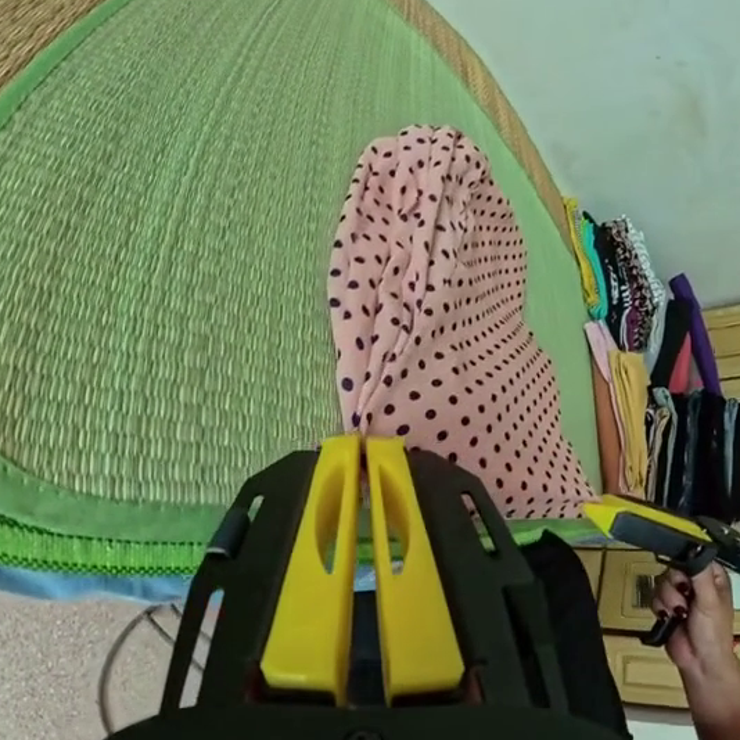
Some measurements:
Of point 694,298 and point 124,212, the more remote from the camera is point 694,298.
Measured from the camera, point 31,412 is 0.123 m away.
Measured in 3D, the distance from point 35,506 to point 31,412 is 0.038 m.
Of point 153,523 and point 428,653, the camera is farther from point 153,523.
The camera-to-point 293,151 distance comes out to 0.288 m.
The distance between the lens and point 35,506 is 0.113 m.
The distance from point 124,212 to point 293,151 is 0.155 m.
